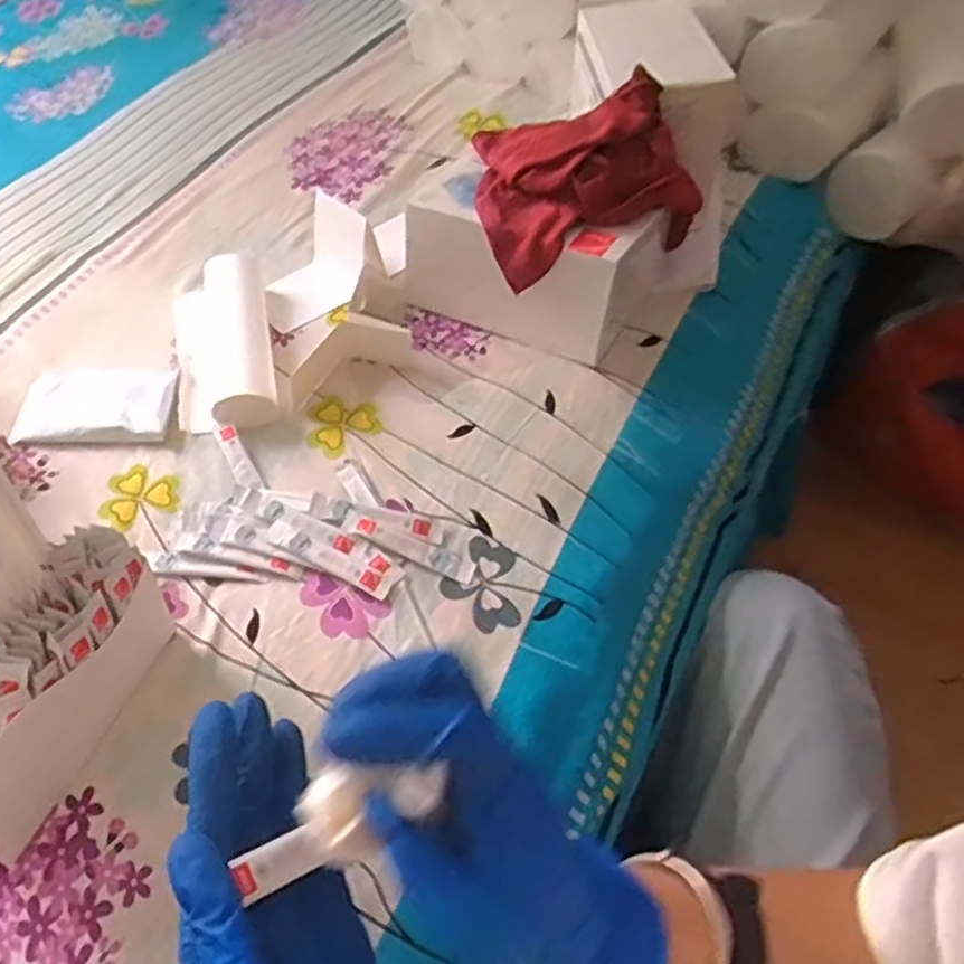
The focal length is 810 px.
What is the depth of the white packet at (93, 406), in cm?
67.9
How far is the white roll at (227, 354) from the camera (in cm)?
70.2
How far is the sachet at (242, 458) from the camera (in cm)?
62.8
